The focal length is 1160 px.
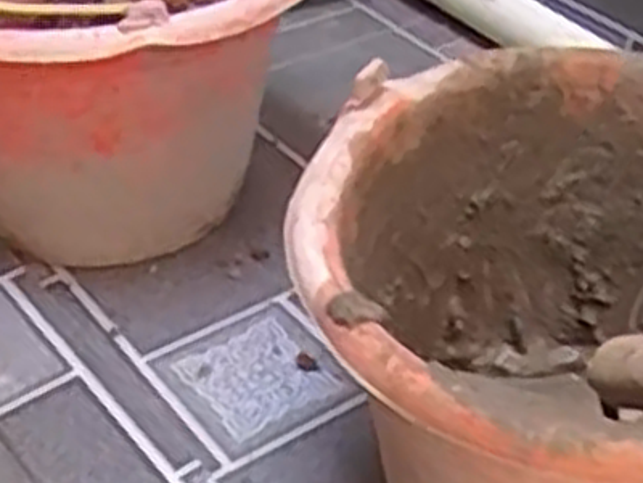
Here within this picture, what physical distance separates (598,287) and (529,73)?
0.446 ft

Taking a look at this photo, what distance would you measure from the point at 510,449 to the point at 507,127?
0.254m

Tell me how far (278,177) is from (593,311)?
0.289 metres

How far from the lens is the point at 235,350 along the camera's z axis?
27.87 inches

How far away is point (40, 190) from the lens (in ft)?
2.335

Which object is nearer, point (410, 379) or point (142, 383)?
point (410, 379)

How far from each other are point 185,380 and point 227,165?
16.2cm

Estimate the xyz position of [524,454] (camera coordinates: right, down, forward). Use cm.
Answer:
(7.0, 7.4, 40.3)

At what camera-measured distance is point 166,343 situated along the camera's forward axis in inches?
28.09

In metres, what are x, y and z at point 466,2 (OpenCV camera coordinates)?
(0.128, -0.211, 1.013)

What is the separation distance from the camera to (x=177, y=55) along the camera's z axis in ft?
2.141

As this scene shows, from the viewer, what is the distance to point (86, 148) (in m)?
0.701

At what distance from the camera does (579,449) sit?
0.398 m

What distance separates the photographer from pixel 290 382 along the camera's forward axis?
2.263ft

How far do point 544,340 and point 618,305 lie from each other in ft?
0.157

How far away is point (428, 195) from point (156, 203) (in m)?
0.216

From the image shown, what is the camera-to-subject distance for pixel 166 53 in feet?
2.129

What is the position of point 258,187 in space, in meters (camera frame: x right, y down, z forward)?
(-0.046, -0.040, 0.860)

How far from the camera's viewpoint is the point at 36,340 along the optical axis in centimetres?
69.8
